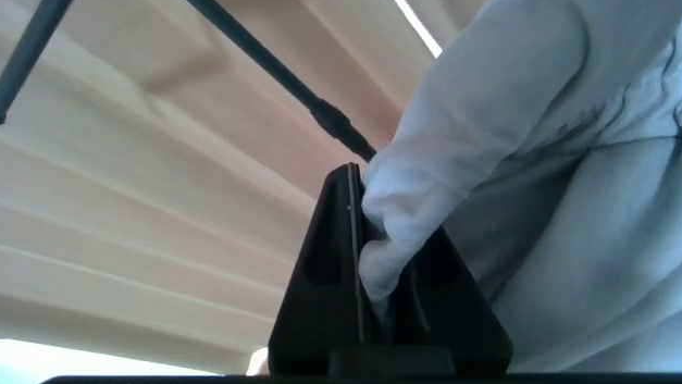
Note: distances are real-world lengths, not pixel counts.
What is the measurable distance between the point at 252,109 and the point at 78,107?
0.26 meters

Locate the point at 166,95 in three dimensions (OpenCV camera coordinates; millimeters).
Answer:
(-267, -149, 538)

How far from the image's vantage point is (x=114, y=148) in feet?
1.97

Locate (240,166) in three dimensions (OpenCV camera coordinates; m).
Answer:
(-0.186, -0.047, 0.655)

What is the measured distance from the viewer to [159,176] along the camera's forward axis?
66.2 cm

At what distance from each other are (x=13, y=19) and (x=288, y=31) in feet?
1.12

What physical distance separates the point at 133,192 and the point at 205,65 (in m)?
0.32

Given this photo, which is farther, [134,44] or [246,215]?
[246,215]

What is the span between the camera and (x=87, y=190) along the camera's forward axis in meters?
0.66

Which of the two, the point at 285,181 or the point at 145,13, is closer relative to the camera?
the point at 145,13

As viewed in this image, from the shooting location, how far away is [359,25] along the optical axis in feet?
1.70

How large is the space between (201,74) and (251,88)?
75 mm

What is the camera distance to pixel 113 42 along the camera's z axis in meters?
0.47

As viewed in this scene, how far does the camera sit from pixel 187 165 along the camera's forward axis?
63.8cm

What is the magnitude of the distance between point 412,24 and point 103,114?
48.8 centimetres

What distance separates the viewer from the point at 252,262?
90.3cm

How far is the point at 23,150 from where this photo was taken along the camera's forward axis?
1.908ft

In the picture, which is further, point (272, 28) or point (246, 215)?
point (246, 215)

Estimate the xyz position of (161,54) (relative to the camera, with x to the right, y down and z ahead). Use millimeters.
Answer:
(-255, -195, 497)

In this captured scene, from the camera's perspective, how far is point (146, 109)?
54.1 centimetres

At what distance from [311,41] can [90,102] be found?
0.34 metres
